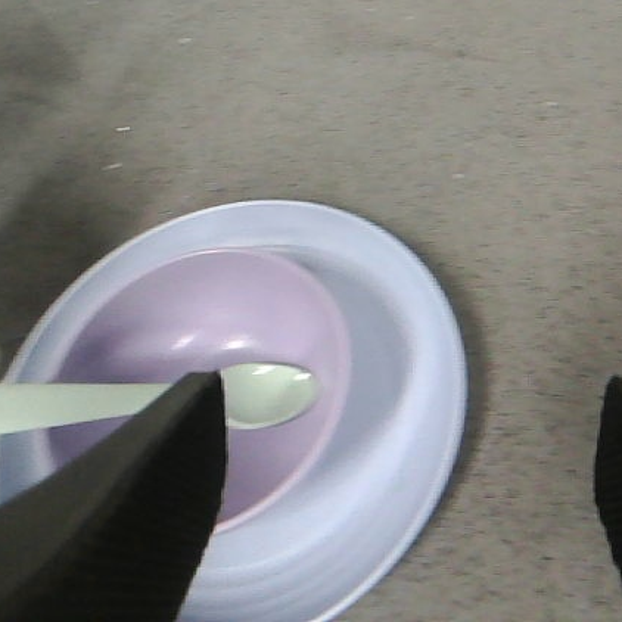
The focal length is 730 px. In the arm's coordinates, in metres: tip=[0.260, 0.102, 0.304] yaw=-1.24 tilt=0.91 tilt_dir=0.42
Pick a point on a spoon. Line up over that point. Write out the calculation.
Spoon: at (264, 394)
Going straight down, the gripper lands at: (469, 584)
Error right in the image ≈ -0.097 m
Error up in the image ≈ 0.082 m
Image right, in the arm's axes = (cos(yaw), sin(yaw)) = (cos(-1.24), sin(-1.24)) = (0.325, -0.946)
Image up, in the arm's axes = (-sin(yaw), cos(yaw)) = (0.946, 0.325)
Move = error right * image right + error up * image up = -0.097 * (0.325, -0.946) + 0.082 * (0.946, 0.325) = (0.046, 0.118) m
Target = tip + move = (0.260, 0.102) + (0.046, 0.118) = (0.306, 0.220) m
Length of the move = sqrt(0.046^2 + 0.118^2) = 0.127 m
Lined up before the move (within 0.02 m)? 0.127 >= 0.02, so no
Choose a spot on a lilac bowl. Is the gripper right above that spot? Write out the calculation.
Lilac bowl: at (218, 308)
Going straight down, the gripper lands at: (469, 584)
Error right in the image ≈ -0.124 m
Error up in the image ≈ 0.126 m
Image right, in the arm's axes = (cos(yaw), sin(yaw)) = (cos(-1.24), sin(-1.24)) = (0.325, -0.946)
Image up, in the arm's axes = (-sin(yaw), cos(yaw)) = (0.946, 0.325)
Move = error right * image right + error up * image up = -0.124 * (0.325, -0.946) + 0.126 * (0.946, 0.325) = (0.079, 0.158) m
Target = tip + move = (0.260, 0.102) + (0.079, 0.158) = (0.339, 0.260) m
Length of the move = sqrt(0.079^2 + 0.158^2) = 0.177 m
Lined up (within 0.02 m)? 0.177 >= 0.02, so no
